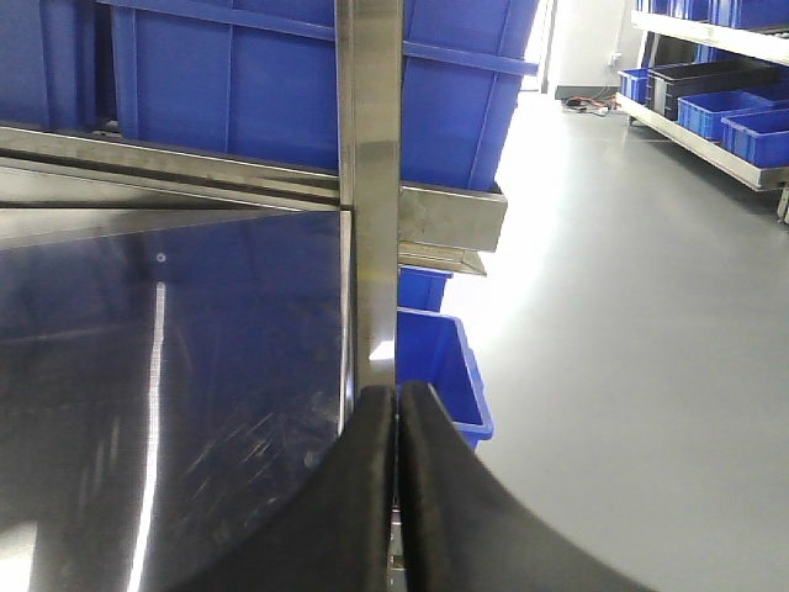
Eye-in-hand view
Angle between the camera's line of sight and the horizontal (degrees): 28
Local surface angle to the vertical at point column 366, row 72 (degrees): 1
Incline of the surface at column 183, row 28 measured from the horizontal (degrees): 85
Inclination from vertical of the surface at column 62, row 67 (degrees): 4
